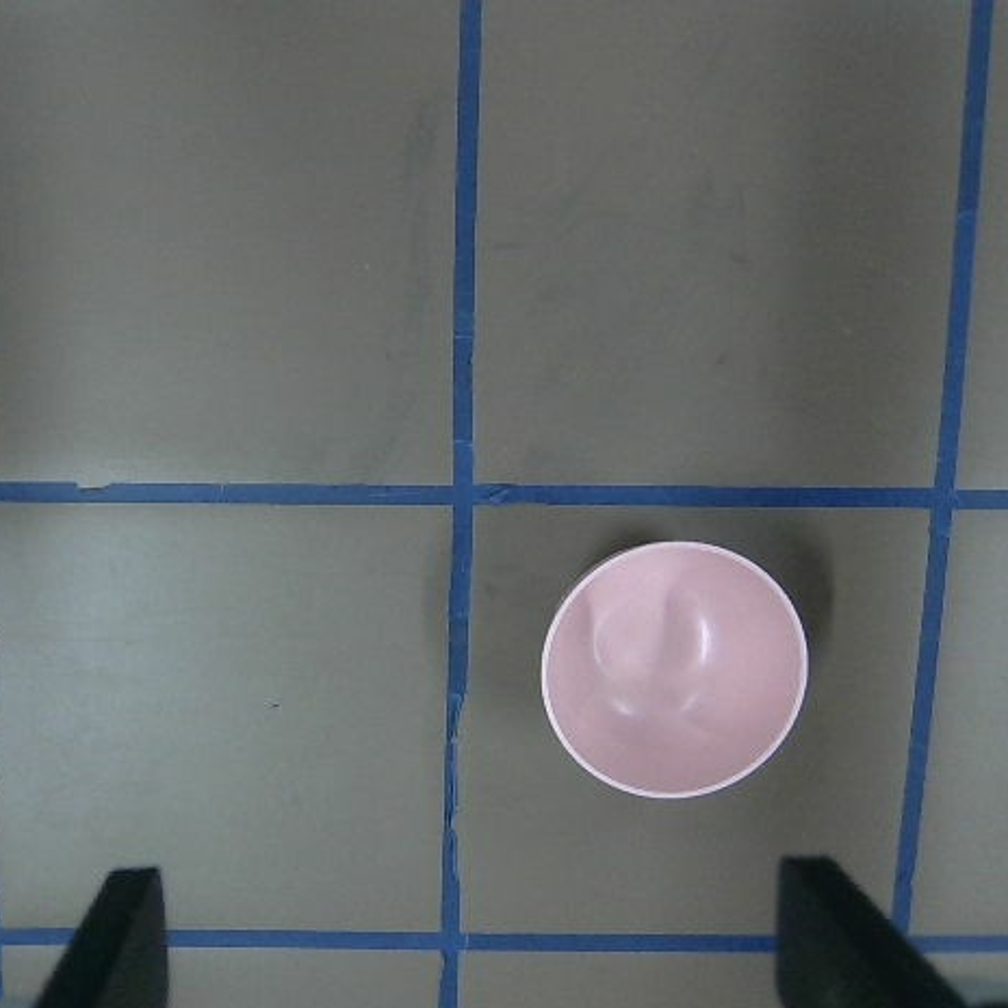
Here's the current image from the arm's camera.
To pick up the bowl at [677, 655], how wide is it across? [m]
0.118m.

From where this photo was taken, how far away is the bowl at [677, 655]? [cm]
50.4cm.

